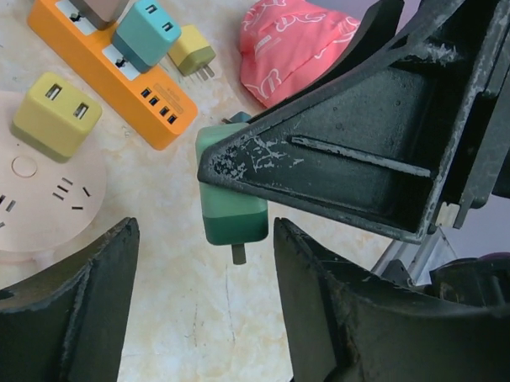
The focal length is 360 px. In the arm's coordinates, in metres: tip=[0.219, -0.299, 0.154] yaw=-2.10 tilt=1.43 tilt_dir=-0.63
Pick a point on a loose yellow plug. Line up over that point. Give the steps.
Loose yellow plug: at (194, 49)
Going straight down, the gripper lands at: (205, 227)
Error right in the image ≈ 0.058 m, ignoring height (the point only appears left of the landing spot because of the viewpoint)
Error up in the image ≈ 0.251 m
Image right, in the arm's axes = (cos(yaw), sin(yaw)) = (cos(-2.10), sin(-2.10)) = (-0.505, -0.863)
Image up, in the arm's axes = (-sin(yaw), cos(yaw)) = (0.863, -0.505)
Move = error right × image right + error up × image up = 0.058 × (-0.505, -0.863) + 0.251 × (0.863, -0.505) = (0.187, -0.177) m
Target = tip + move = (0.219, -0.299) + (0.187, -0.177) = (0.406, -0.476) m
Distance to move = √(0.187² + (-0.177)²) = 0.257 m
Lined up to begin with (within 0.02 m)? 0.257 ≥ 0.02, so no
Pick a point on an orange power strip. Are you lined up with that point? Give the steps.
Orange power strip: at (121, 71)
Going straight down, the gripper lands at: (205, 227)
Error right in the image ≈ -0.014 m
Error up in the image ≈ 0.170 m
Image right, in the arm's axes = (cos(yaw), sin(yaw)) = (cos(-2.10), sin(-2.10)) = (-0.505, -0.863)
Image up, in the arm's axes = (-sin(yaw), cos(yaw)) = (0.863, -0.505)
Move = error right × image right + error up × image up = -0.014 × (-0.505, -0.863) + 0.170 × (0.863, -0.505) = (0.154, -0.074) m
Target = tip + move = (0.219, -0.299) + (0.154, -0.074) = (0.373, -0.373) m
Distance to move = √(0.154² + (-0.074)²) = 0.171 m
Lined up (within 0.02 m)? 0.171 ≥ 0.02, so no
